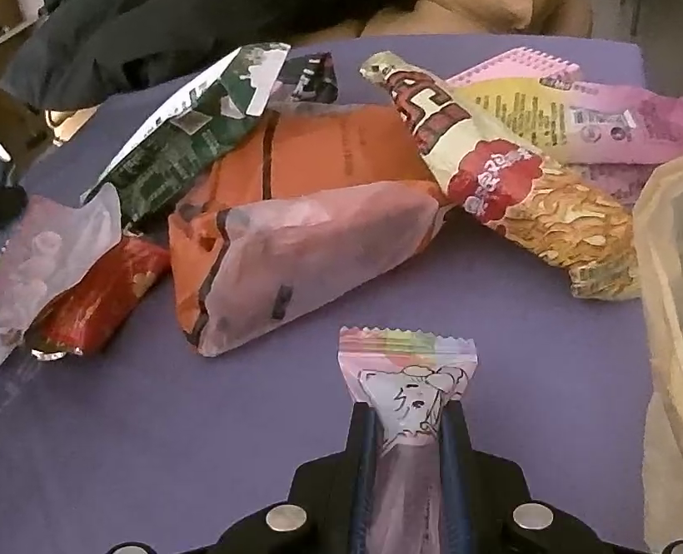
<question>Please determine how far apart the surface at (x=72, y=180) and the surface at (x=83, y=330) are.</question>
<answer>Somewhere around 24.4 cm.</answer>
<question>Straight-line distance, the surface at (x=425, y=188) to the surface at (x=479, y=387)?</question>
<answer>Straight line: 7.0 cm.</answer>
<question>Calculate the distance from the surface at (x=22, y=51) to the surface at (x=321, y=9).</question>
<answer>About 41.9 cm.</answer>
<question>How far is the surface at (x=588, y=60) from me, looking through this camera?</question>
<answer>Around 31.9 cm.</answer>
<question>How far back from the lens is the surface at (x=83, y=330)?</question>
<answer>That's 20.4 cm.</answer>
